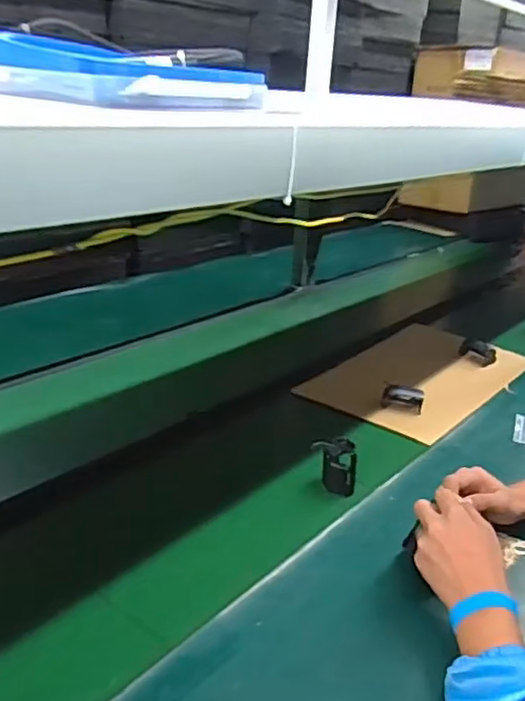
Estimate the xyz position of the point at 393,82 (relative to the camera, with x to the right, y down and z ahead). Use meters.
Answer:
(0.466, -0.913, 2.432)

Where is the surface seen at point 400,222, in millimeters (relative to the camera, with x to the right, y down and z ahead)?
(538, -471, 2578)

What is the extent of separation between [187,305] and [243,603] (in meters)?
1.12

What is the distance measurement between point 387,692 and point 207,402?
793 mm

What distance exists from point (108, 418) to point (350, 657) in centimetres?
68.7

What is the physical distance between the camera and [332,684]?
22.25 inches

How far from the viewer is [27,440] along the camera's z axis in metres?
1.08

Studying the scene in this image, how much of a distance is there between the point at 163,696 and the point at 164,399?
2.403ft

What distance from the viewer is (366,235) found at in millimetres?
2483

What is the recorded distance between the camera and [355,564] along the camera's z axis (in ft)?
2.33

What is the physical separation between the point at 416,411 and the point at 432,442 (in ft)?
0.33

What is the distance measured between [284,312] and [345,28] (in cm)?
95.7

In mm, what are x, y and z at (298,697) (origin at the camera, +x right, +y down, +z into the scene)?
(33, 321, 544)

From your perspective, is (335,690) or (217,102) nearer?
(335,690)

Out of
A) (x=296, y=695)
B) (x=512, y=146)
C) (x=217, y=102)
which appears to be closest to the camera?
(x=296, y=695)

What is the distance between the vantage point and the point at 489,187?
2448 millimetres

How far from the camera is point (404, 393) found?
1110 millimetres

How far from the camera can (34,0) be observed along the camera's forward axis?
145.2cm

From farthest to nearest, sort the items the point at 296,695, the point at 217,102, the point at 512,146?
the point at 512,146 → the point at 217,102 → the point at 296,695

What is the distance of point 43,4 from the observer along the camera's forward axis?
58.17 inches

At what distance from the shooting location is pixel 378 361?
4.198ft

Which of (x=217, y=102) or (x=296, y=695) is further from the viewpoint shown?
(x=217, y=102)
